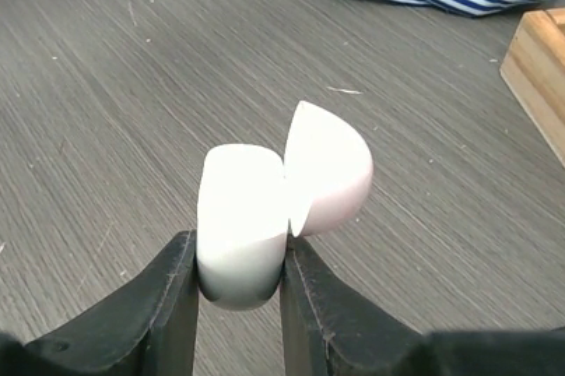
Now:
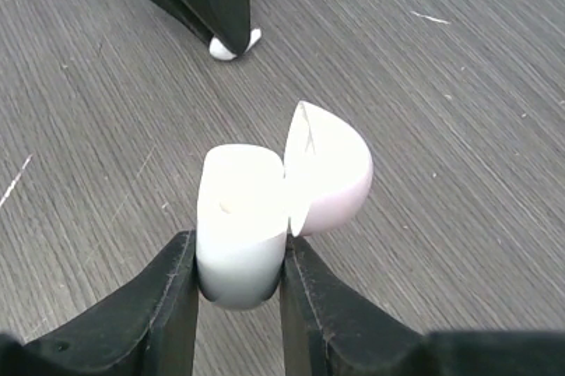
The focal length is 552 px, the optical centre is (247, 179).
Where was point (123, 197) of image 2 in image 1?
[87, 270]
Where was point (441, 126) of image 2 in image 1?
hidden
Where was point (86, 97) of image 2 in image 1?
[50, 189]
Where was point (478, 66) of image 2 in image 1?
[389, 125]
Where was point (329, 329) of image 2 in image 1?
on the gripper
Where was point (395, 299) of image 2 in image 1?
hidden
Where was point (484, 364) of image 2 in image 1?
on the gripper
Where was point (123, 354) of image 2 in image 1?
on the gripper
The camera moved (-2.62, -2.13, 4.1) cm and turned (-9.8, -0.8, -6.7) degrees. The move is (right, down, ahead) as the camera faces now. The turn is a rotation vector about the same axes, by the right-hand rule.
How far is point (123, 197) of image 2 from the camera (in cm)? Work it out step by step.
In image 1: (87, 270)
Lens distortion: small
With the camera's turn undone = (87, 270) rotated by (9.8, 0.8, 6.7) degrees = (93, 156)
Shift in y = 156 − 197 = -41 px
Pixels from centre = 156 − 179 = -23 px
Depth = (focal length × move down − pixels from centre × move ahead) / shift = (552 × (-2.13) − (-23) × 4.1) / (-41) = (-1175.76 − (-94.3)) / (-41) = -1081.46 / (-41) = 26.4 cm
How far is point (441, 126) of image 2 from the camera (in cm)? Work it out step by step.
In image 1: hidden, so can't triangulate
Depth by eye ≈ 29.5 cm
